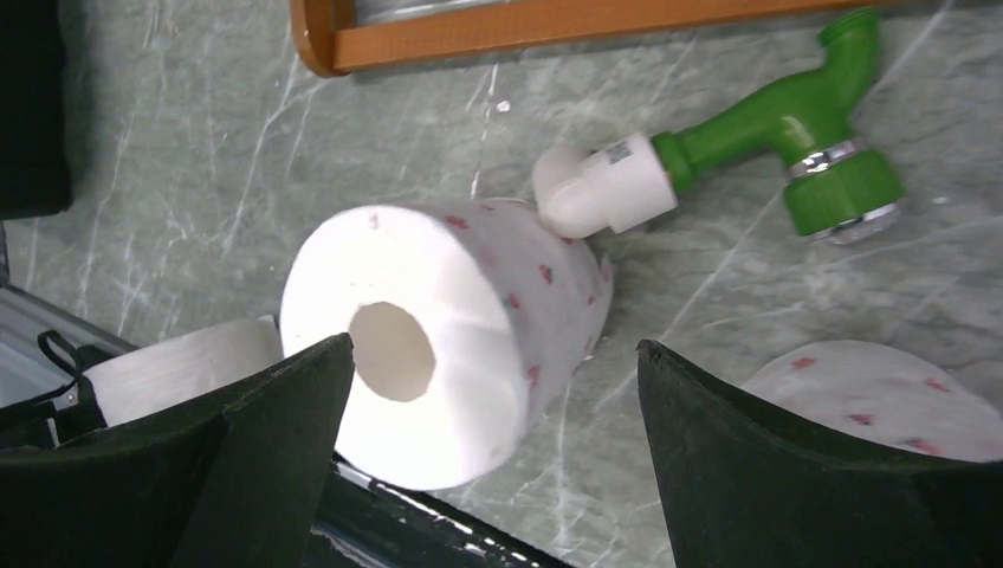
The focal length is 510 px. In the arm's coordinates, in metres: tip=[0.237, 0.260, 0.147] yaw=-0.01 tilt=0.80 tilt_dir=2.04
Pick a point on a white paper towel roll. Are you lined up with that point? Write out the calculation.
White paper towel roll: at (465, 296)
Where the gripper would land, going straight down: (540, 317)
Offset right in the picture ≈ -0.020 m
Offset up in the picture ≈ 0.010 m
Picture right, in the arm's axes = (cos(yaw), sin(yaw)) = (cos(-0.01), sin(-0.01)) = (1.000, -0.010)
Picture up, in the arm's axes = (-sin(yaw), cos(yaw)) = (0.010, 1.000)
Move = offset right × picture right + offset up × picture up = -0.020 × (1.000, -0.010) + 0.010 × (0.010, 1.000) = (-0.020, 0.010) m
Target = tip + move = (0.237, 0.260) + (-0.020, 0.010) = (0.217, 0.270) m
Distance to move = √((-0.020)² + 0.010²) = 0.022 m
Lined up (within 0.02 m)? 0.022 ≥ 0.02, so no
